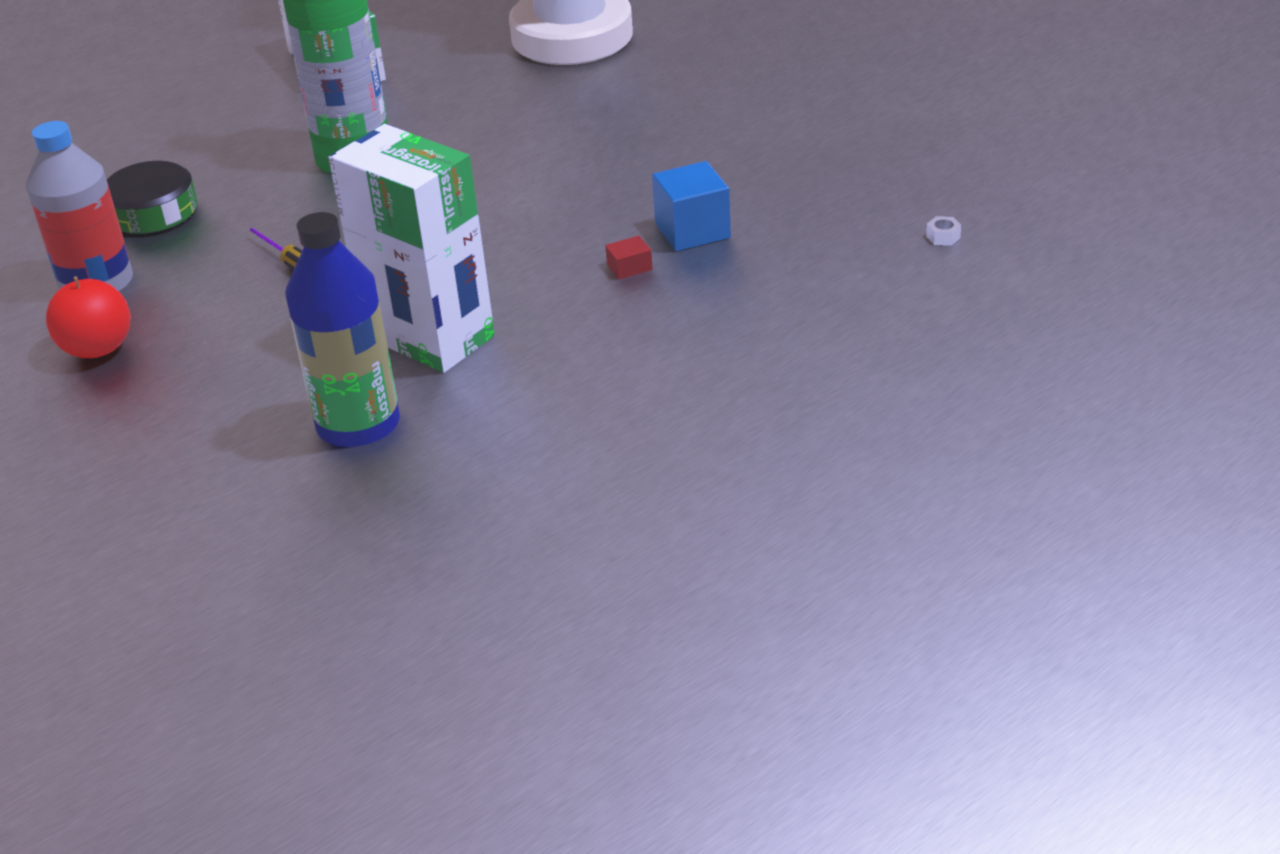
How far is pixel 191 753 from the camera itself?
111.1cm

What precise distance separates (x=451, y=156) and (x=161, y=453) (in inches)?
12.73

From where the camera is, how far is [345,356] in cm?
129.6

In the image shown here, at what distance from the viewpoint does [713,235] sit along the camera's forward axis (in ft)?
5.056

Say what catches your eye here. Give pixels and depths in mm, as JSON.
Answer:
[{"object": "bottle", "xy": [75, 211], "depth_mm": 1481}]

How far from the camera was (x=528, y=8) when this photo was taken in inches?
73.57

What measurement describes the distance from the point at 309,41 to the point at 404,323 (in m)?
0.345

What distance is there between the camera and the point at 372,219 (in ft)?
4.475

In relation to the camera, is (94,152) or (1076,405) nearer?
(1076,405)

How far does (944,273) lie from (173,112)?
2.733ft

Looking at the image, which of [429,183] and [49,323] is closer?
[429,183]

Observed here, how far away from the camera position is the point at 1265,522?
3.998 feet

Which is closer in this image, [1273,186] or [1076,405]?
[1076,405]

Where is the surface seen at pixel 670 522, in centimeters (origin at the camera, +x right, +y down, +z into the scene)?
(2.2, 6.9, 125.7)

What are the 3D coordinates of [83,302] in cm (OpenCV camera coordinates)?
(-45.6, -10.2, 142.5)

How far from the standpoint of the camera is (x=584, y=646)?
1.164 m

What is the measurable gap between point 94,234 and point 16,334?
0.358 feet

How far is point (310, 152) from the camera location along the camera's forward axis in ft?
5.644
